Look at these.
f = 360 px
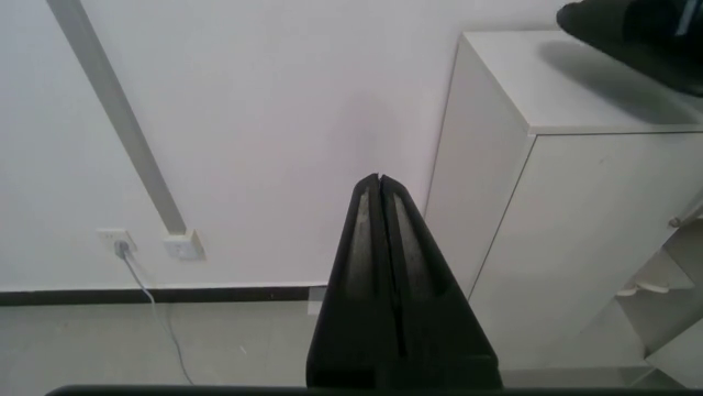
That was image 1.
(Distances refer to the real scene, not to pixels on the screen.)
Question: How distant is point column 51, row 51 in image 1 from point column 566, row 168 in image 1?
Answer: My estimate is 0.787 meters.

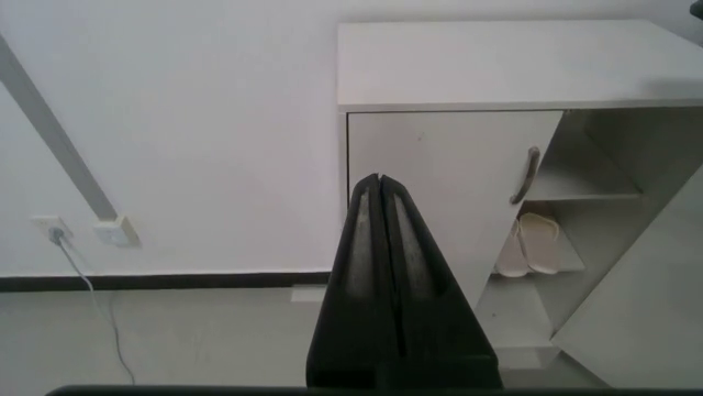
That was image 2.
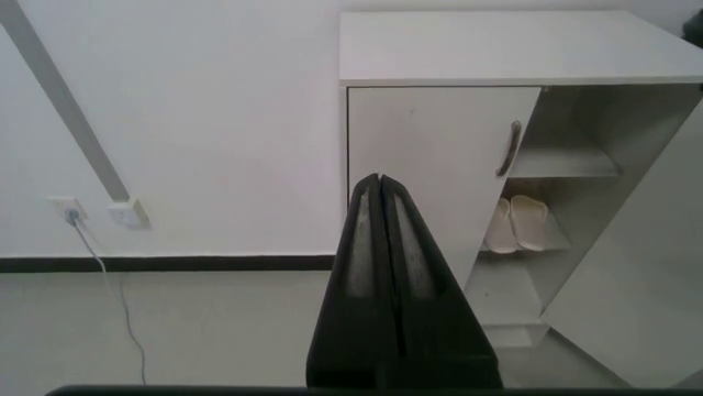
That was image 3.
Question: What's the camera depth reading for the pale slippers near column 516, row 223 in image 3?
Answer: Roughly 0.873 meters from the viewpoint.

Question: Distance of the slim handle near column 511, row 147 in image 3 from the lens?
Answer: Depth: 0.532 meters.

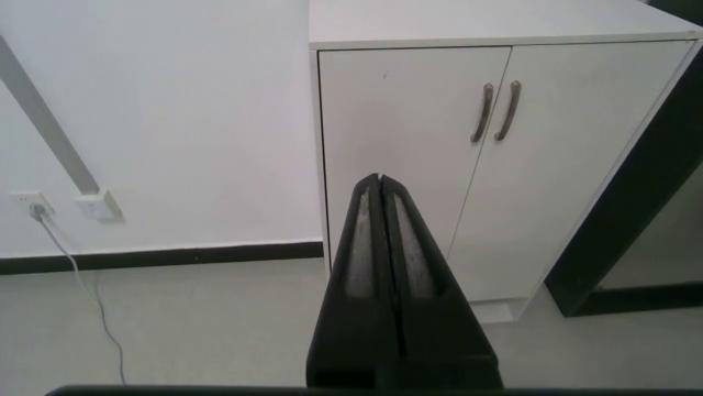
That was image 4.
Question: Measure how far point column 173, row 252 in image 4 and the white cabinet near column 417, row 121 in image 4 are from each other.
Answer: approx 0.936 meters

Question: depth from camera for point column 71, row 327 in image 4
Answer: Roughly 1.048 meters.

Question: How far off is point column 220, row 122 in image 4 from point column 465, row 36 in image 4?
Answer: approx 0.599 meters

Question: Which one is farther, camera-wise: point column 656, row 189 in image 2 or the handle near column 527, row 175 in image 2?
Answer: Point column 656, row 189 in image 2 is further away.

